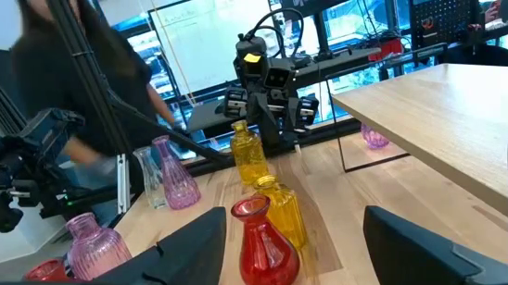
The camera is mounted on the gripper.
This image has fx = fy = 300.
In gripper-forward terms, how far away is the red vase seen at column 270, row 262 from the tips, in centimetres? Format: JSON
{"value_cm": 16.4}
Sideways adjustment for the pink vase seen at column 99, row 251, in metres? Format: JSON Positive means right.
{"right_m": -0.203}
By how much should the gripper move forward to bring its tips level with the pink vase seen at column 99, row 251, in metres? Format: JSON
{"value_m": 0.188}
